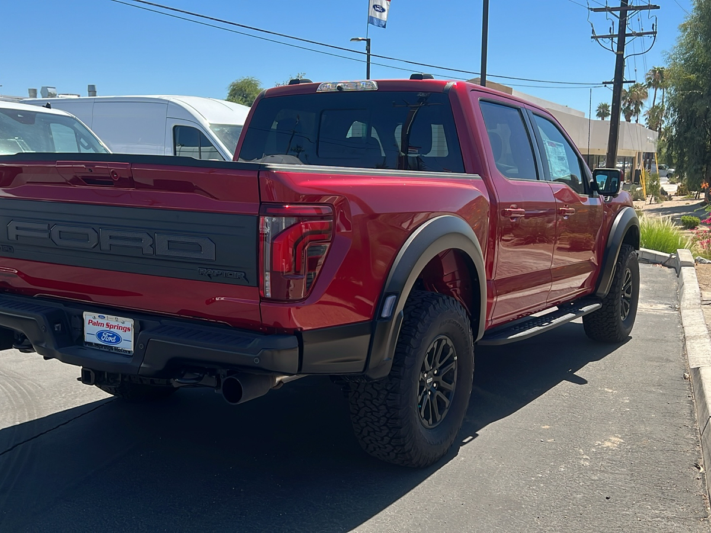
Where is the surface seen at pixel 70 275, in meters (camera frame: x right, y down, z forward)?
(-1.38, 0.04, 3.64)

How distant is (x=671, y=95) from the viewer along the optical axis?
107 feet

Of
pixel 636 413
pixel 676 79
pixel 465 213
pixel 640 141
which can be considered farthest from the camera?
pixel 640 141

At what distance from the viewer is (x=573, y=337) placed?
7512 millimetres

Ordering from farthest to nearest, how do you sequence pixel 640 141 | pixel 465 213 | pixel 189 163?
1. pixel 640 141
2. pixel 465 213
3. pixel 189 163

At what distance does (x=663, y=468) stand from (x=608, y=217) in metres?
2.93

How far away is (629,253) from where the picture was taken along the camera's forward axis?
6.95 metres

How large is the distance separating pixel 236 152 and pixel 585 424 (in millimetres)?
3034

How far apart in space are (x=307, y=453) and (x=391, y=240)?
4.47 ft

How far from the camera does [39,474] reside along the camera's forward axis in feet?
12.4

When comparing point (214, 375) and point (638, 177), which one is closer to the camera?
point (214, 375)

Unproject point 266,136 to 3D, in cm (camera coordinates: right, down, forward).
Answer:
(-64, -93, 540)

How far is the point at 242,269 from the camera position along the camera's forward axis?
312cm

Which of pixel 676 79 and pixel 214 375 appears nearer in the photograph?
pixel 214 375

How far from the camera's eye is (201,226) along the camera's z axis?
319 centimetres

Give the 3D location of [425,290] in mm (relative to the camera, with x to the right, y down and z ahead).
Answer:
(392, 134, 4214)

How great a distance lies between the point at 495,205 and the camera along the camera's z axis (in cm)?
464

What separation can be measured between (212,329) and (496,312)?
2.24 m

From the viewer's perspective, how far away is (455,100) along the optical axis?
4729mm

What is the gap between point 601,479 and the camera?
13.1 ft

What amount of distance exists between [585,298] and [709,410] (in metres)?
1.93

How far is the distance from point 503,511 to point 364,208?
158 centimetres
